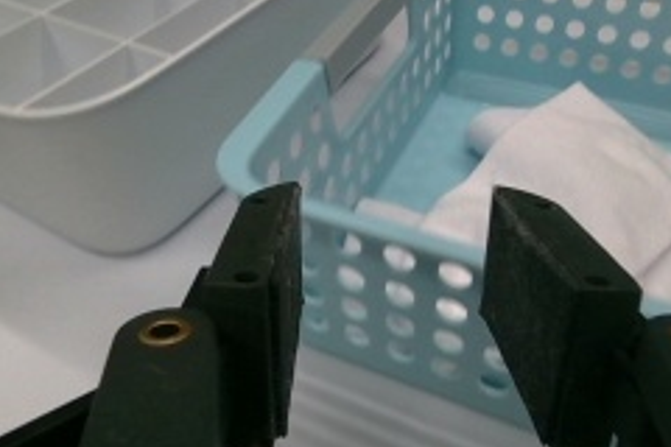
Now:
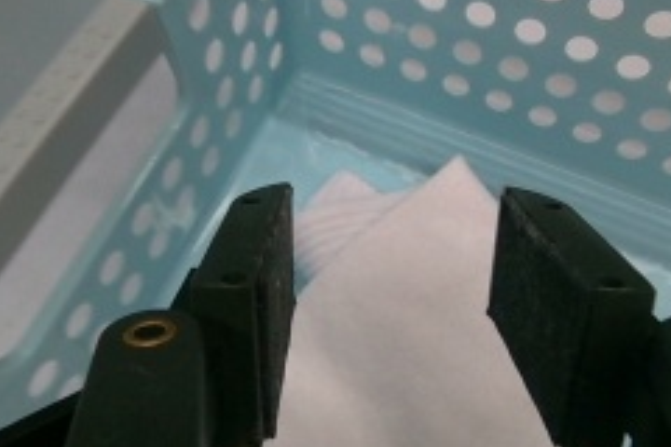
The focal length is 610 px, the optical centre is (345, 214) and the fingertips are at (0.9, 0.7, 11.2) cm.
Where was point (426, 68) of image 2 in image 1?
[547, 48]
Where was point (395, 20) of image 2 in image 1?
[526, 16]
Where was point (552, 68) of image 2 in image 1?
[632, 28]
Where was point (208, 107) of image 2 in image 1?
[420, 54]
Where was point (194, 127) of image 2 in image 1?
[413, 64]
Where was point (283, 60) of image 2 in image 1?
[450, 57]
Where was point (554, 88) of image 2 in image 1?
[636, 42]
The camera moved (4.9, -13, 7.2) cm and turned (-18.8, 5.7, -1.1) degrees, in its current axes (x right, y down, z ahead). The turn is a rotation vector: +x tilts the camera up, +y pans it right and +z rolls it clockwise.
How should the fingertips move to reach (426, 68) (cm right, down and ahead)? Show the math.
Same point in image 1: (547, 48)
Lens distortion: small
Without the rotation = (547, 48) rotated by (18.8, -5.7, 1.1) degrees = (513, -184)
Parallax in y = -184 − 68 = -252 px
Pixels from centre = -184 − 214 = -398 px
Depth = (focal length × move down − pixels from centre × move ahead) ÷ parallax = (610 × (-13) − (-398) × 7.2) ÷ (-252) = (-7930 − (-2865.6)) ÷ (-252) = -5064.4 ÷ (-252) = 20.1 cm
Right of the camera = (x − centre x) × depth ÷ focal length = (426 − 345) × 20.1 ÷ 610 = 2.7 cm
Down from the camera = (y − centre y) × depth ÷ focal length = (68 − 214) × 20.1 ÷ 610 = -4.8 cm
From the fingertips = (right, down, depth) − fingertips = (2.7, -4.8, 20.1) − (0.9, 0.7, 11.2) = (1.8, -5.5, 8.9) cm
Would closing now pinch that exact spot? no
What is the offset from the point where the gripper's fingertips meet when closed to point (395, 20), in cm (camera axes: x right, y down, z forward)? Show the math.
Same point in image 1: (526, 16)
Lens distortion: small
Without the rotation = (526, 16) rotated by (18.8, -5.7, 1.1) degrees = (494, -228)
Parallax in y = -228 − 20 = -248 px
Pixels from centre = -228 − 214 = -442 px
Depth = (focal length × move down − pixels from centre × move ahead) ÷ parallax = (610 × (-13) − (-442) × 7.2) ÷ (-248) = (-7930 − (-3182.4)) ÷ (-248) = -4747.6 ÷ (-248) = 19.1 cm
Right of the camera = (x − centre x) × depth ÷ focal length = (395 − 345) × 19.1 ÷ 610 = 1.6 cm
Down from the camera = (y − centre y) × depth ÷ focal length = (20 − 214) × 19.1 ÷ 610 = -6.1 cm
From the fingertips = (right, down, depth) − fingertips = (1.6, -6.1, 19.1) − (0.9, 0.7, 11.2) = (0.7, -6.8, 7.9) cm
Would closing now pinch that exact spot? no
